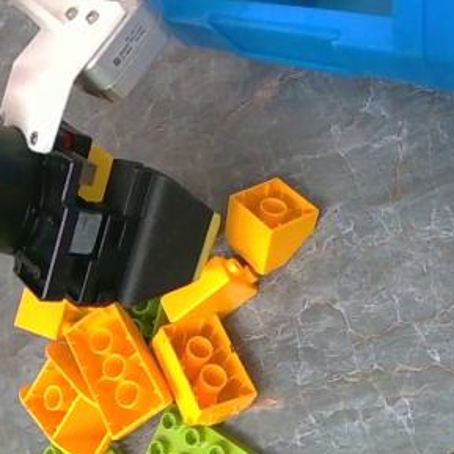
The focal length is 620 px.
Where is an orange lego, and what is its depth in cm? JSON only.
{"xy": [269, 222], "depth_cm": 29.9}
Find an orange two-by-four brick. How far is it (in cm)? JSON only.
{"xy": [120, 368], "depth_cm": 30.8}
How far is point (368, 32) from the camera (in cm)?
25.2
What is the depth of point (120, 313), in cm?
31.1
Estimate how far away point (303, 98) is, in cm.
32.8
